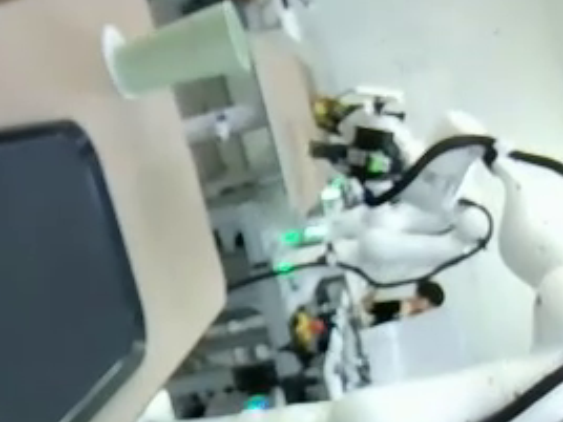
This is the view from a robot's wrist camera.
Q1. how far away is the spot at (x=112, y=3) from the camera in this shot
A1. 100.8 centimetres

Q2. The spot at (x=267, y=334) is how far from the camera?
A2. 271.0 centimetres

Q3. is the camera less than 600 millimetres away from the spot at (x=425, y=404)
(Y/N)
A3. N

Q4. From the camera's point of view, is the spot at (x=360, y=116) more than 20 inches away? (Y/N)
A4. Y

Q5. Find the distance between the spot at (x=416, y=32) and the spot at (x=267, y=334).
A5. 316.8 centimetres

